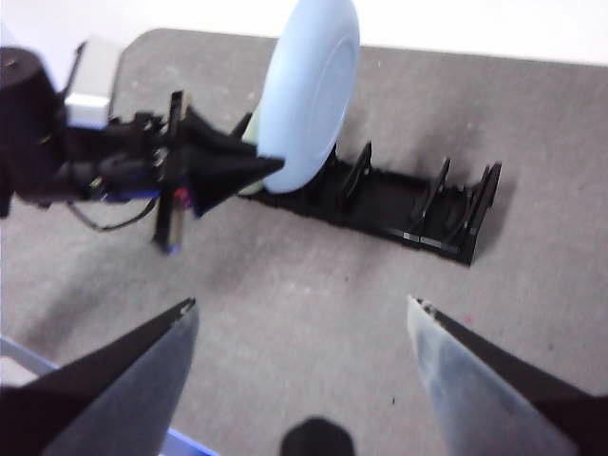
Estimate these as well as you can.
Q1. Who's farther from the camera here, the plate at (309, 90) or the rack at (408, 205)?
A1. The rack

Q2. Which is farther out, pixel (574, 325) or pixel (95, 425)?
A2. Pixel (574, 325)

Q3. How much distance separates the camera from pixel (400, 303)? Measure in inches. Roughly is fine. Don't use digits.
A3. Twenty-one inches

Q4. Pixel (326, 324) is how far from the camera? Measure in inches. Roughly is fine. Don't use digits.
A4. Twenty-one inches

